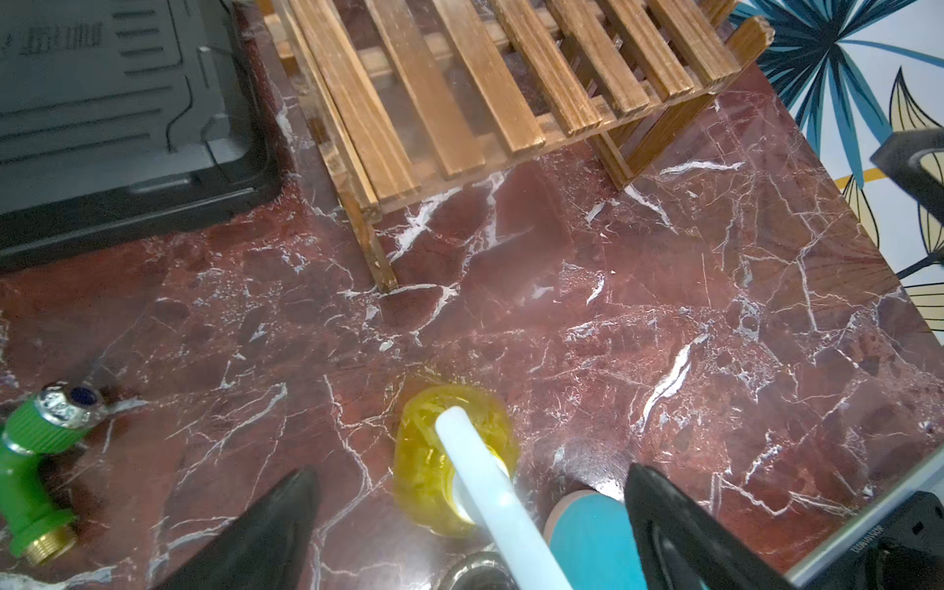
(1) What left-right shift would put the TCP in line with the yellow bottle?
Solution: 26 millimeters to the left
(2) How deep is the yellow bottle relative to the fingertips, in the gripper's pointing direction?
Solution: 57 millimeters
